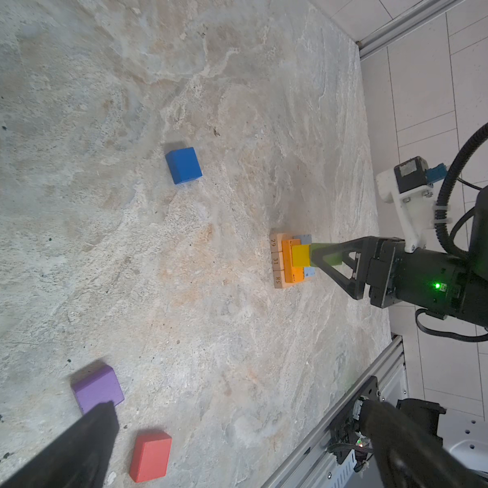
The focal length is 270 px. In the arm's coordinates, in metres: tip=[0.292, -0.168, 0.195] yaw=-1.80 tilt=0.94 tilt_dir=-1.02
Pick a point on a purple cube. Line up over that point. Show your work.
Purple cube: pixel (99, 388)
Spot straight below the gripper: (83, 351)
Error right in the image ≈ 0.009 m
Error up in the image ≈ -0.027 m
Image right, in the arm's axes = (cos(yaw), sin(yaw)) = (cos(-1.80), sin(-1.80)) = (-0.227, -0.974)
Image up, in the arm's axes = (-sin(yaw), cos(yaw)) = (0.974, -0.227)
Move = error right × image right + error up × image up = 0.009 × (-0.227, -0.974) + (-0.027) × (0.974, -0.227) = (-0.028, -0.003) m
New position = tip + move = (0.292, -0.168) + (-0.028, -0.003) = (0.264, -0.171) m
Distance to move = √((-0.028)² + (-0.003)²) = 0.028 m
Lined up to begin with (within 0.02 m)? 0.028 ≥ 0.02, so no
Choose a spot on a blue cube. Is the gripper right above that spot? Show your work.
Blue cube: pixel (182, 160)
Spot straight below the gripper: (83, 351)
Error right in the image ≈ 0.075 m
Error up in the image ≈ 0.176 m
Image right, in the arm's axes = (cos(yaw), sin(yaw)) = (cos(-1.80), sin(-1.80)) = (-0.227, -0.974)
Image up, in the arm's axes = (-sin(yaw), cos(yaw)) = (0.974, -0.227)
Move = error right × image right + error up × image up = 0.075 × (-0.227, -0.974) + 0.176 × (0.974, -0.227) = (0.154, -0.113) m
New position = tip + move = (0.292, -0.168) + (0.154, -0.113) = (0.446, -0.281) m
Distance to move = √(0.154² + (-0.113)²) = 0.191 m
Lined up (within 0.02 m)? 0.191 ≥ 0.02, so no
